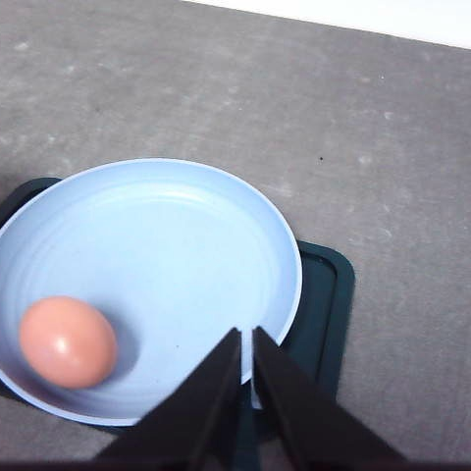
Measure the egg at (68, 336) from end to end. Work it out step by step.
True size ≈ 4.8 cm
Edge pixels: (68, 296), (68, 388)
Size in the image = 388 - 296 = 92 px
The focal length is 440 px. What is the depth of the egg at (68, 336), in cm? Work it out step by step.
Distance = focal length · true size / size in the image = 440 · 4.8 / 92 = 23.0 cm
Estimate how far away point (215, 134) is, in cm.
42.5
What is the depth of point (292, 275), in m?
0.28
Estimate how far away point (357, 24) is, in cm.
59.0
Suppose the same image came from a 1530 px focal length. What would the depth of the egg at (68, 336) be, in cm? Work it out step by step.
Distance = focal length · true size / size in the image = 1530 · 4.8 / 92 = 79.8 cm
